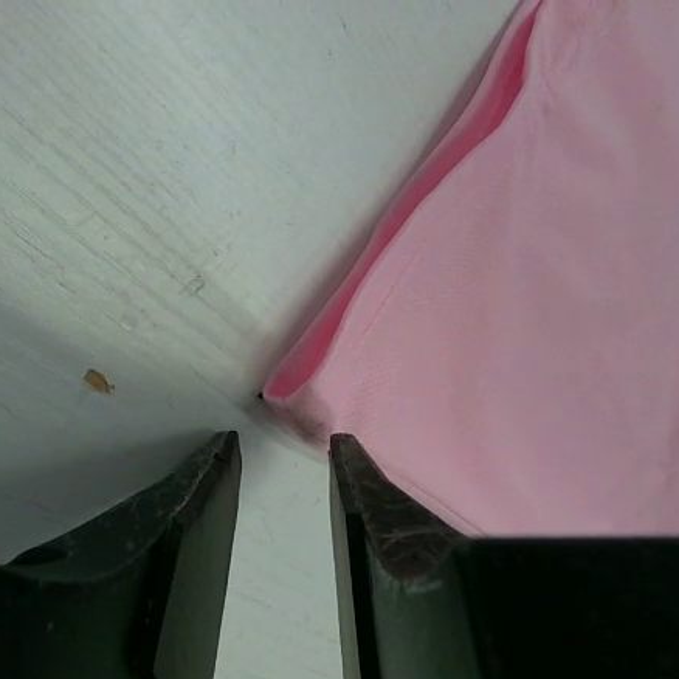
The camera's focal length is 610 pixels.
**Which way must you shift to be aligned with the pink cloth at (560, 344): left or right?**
right

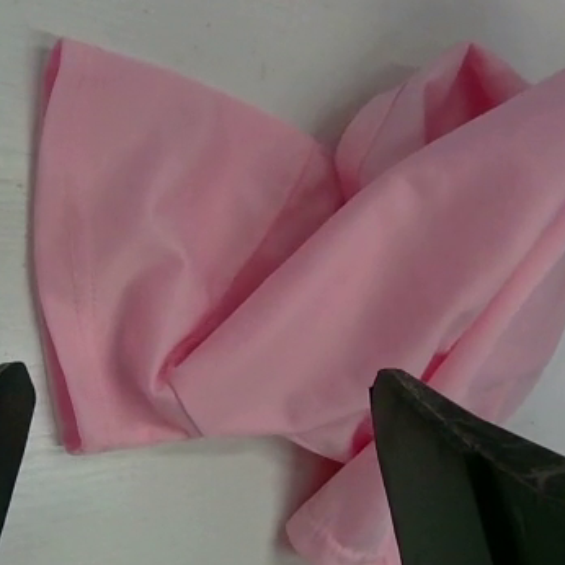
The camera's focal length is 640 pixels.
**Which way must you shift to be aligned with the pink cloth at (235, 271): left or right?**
right

